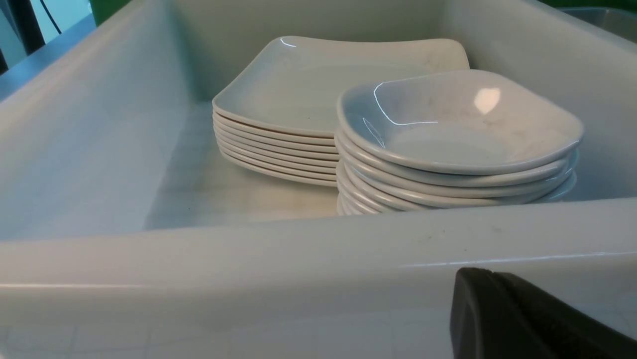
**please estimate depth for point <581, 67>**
12.8 in

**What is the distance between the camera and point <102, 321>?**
5.5 in

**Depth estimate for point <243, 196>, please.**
16.2 in

